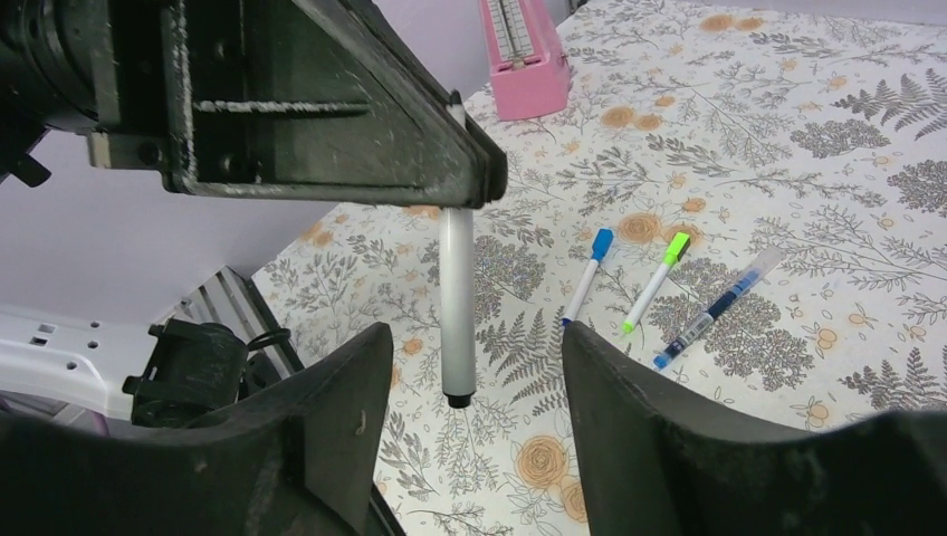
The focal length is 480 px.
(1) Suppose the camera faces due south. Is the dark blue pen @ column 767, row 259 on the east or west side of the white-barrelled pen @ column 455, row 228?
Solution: west
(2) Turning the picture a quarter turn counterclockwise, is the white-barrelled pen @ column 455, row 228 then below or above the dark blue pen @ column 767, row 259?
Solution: below
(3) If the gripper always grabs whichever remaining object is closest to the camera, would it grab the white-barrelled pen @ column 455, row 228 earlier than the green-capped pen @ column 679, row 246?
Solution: yes
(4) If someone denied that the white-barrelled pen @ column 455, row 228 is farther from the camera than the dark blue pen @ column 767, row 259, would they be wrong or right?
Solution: right
